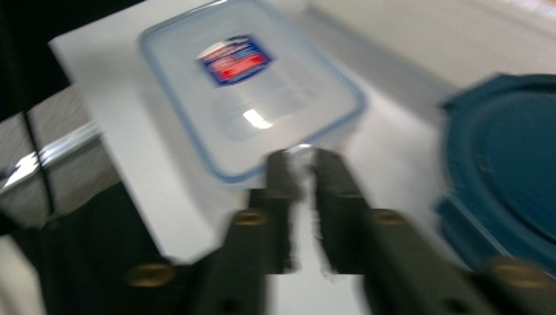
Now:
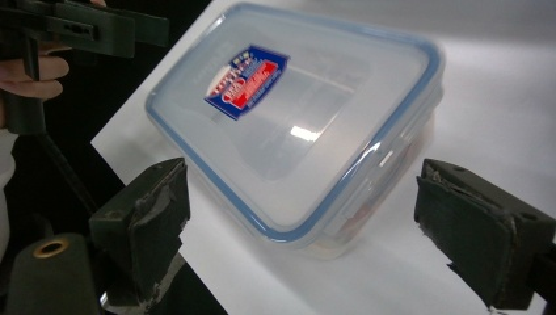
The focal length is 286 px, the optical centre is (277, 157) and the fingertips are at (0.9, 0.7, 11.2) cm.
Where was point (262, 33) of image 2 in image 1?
[262, 30]
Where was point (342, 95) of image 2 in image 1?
[298, 102]
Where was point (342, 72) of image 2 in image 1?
[305, 88]
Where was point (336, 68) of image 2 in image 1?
[303, 83]
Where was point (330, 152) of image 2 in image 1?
[275, 138]
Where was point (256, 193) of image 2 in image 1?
[213, 144]
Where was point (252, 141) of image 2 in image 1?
[224, 108]
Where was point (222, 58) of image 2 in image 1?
[223, 33]
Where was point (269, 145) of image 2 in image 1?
[235, 116]
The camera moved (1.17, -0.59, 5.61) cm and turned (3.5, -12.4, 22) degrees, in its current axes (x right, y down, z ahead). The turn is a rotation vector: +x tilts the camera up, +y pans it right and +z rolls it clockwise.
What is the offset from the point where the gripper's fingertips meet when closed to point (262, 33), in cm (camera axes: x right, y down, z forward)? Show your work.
Match in image 1: (262, 30)
Lens distortion: small
Without the rotation = (262, 30) rotated by (-3.5, 12.4, -22) degrees = (280, 53)
Parallax in y = 53 - 33 = 20 px
Pixels from centre = 53 - 157 = -104 px
Depth = (focal length * move down - pixels from centre * move ahead) / parallax = (286 * (-0.59) - (-104) * 5.61) / 20 = (-168.74 - (-583.44)) / 20 = 414.7 / 20 = 20.7 cm
Right of the camera = (x - centre x) * depth / focal length = (262 - 277) * 20.7 / 286 = -1.1 cm
Down from the camera = (y - centre y) * depth / focal length = (33 - 157) * 20.7 / 286 = -9.0 cm
Offset = (right, down, depth) - fingertips = (-1.1, -9.0, 20.7) - (0.9, 0.7, 11.2) = (-2.0, -9.7, 9.5) cm
Would closing now pinch that exact spot? no
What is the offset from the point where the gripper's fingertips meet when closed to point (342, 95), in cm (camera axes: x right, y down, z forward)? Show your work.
Match in image 1: (298, 102)
Lens distortion: small
Without the rotation = (298, 102) rotated by (-3.5, 12.4, -22) degrees = (340, 102)
Parallax in y = 102 - 95 = 7 px, too small to triangulate
Depth by eye: about 14.1 cm
Right of the camera = (x - centre x) * depth / focal length = (342 - 277) * 14.1 / 286 = 3.2 cm
Down from the camera = (y - centre y) * depth / focal length = (95 - 157) * 14.1 / 286 = -3.1 cm
Offset = (right, down, depth) - fingertips = (3.2, -3.1, 14.1) - (0.9, 0.7, 11.2) = (2.3, -3.8, 2.9) cm
Would closing now pinch that exact spot? no
